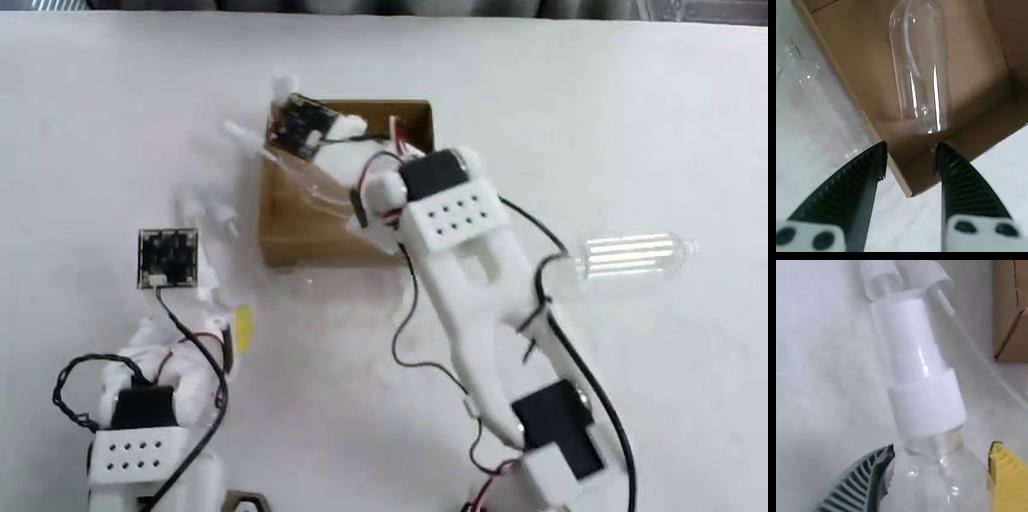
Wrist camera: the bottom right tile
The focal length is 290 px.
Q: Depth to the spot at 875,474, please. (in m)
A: 0.132 m
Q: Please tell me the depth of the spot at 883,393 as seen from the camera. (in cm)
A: 18.0 cm
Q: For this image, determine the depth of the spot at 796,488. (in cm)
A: 16.7 cm
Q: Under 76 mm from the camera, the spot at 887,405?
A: nope
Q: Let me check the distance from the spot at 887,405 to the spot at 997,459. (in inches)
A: 2.8 in
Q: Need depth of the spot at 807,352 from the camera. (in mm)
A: 193 mm
